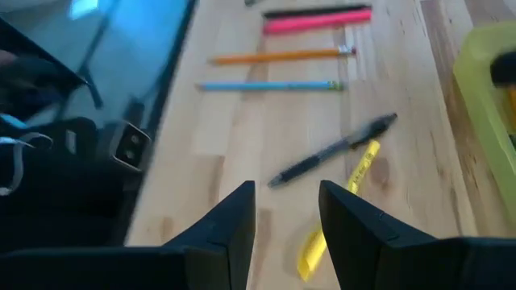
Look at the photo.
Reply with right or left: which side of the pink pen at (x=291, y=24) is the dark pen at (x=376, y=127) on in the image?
right
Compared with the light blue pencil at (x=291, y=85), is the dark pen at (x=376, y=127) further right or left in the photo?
right
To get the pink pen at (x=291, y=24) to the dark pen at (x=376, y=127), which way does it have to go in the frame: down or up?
down
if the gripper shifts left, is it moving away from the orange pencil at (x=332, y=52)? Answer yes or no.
Yes.
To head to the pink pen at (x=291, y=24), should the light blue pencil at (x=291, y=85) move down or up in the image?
up
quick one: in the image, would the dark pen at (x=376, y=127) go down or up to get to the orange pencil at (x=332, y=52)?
up
